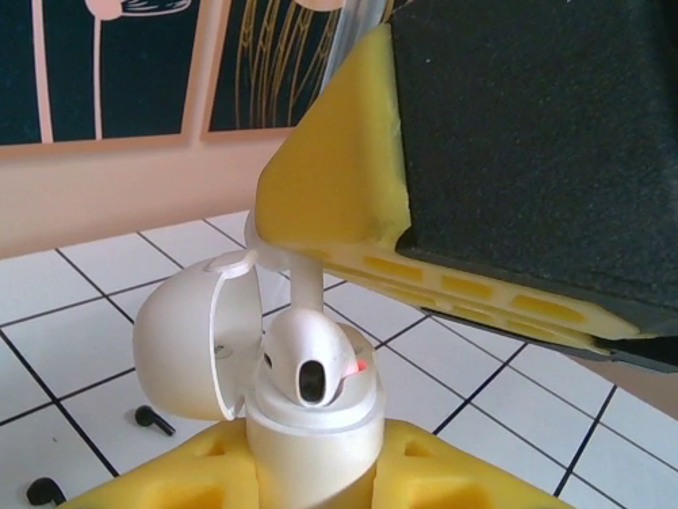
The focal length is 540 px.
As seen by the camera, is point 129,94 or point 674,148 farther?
point 129,94

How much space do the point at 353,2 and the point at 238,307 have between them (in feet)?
2.454

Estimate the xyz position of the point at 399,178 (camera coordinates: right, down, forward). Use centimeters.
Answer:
(0.8, -1.0, 7.3)

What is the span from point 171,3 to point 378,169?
555 mm

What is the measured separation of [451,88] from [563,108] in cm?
1.4

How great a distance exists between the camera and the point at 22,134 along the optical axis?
47.5 cm

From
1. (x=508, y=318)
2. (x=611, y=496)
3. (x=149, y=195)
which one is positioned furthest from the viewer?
(x=149, y=195)

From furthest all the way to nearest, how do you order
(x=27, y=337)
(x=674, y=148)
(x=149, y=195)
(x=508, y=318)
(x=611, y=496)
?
(x=149, y=195) > (x=611, y=496) > (x=27, y=337) > (x=508, y=318) > (x=674, y=148)

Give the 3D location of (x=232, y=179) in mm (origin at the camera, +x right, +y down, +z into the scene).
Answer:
(-148, -104, 733)

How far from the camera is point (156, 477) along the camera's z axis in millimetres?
68

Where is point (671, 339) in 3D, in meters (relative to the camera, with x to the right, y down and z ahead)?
(0.058, 0.015, 0.097)

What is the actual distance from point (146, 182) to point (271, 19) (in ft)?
0.834

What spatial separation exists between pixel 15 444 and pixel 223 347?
31.7 cm

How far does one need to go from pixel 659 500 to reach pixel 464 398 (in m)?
0.176

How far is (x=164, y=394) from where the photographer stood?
0.071 metres

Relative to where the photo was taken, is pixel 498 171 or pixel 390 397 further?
pixel 390 397

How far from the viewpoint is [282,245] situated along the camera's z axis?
0.094m

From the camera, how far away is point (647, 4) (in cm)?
6.8

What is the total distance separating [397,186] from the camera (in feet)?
0.240

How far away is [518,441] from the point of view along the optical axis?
48.6 centimetres

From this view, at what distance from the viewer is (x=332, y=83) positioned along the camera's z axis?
8.6 cm

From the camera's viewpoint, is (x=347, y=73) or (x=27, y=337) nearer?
(x=347, y=73)

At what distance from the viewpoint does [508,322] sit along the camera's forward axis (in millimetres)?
109
